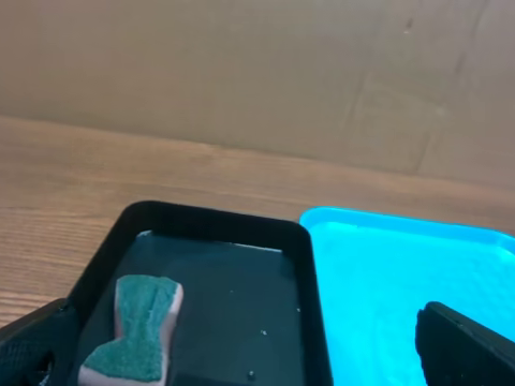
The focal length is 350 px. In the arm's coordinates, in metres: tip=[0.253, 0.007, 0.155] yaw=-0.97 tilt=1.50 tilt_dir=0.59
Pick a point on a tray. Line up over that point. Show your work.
Tray: at (441, 283)
Where the gripper would land: below the image
Error right in the image ≈ 0.234 m
Error up in the image ≈ 0.211 m
Image right, in the arm's axes = (cos(yaw), sin(yaw)) = (cos(-0.97), sin(-0.97)) = (0.565, -0.825)
Image up, in the arm's axes = (-sin(yaw), cos(yaw)) = (0.825, 0.565)
Move = error right × image right + error up × image up = 0.234 × (0.565, -0.825) + 0.211 × (0.825, 0.565) = (0.306, -0.074) m
New position = tip + move = (0.253, 0.007) + (0.306, -0.074) = (0.559, -0.067) m
Distance to move = √(0.306² + (-0.074)²) = 0.315 m
Lined up before moving (within 0.02 m)? 0.315 ≥ 0.02, so no
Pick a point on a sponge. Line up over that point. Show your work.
Sponge: at (138, 326)
Where the gripper would land: below the image
Error right in the image ≈ -0.058 m
Error up in the image ≈ 0.104 m
Image right, in the arm's axes = (cos(yaw), sin(yaw)) = (cos(-0.97), sin(-0.97)) = (0.565, -0.825)
Image up, in the arm's axes = (-sin(yaw), cos(yaw)) = (0.825, 0.565)
Move = error right × image right + error up × image up = -0.058 × (0.565, -0.825) + 0.104 × (0.825, 0.565) = (0.053, 0.107) m
New position = tip + move = (0.253, 0.007) + (0.053, 0.107) = (0.306, 0.114) m
Distance to move = √(0.053² + 0.107²) = 0.119 m
Lined up before moving (within 0.02 m)? 0.119 ≥ 0.02, so no
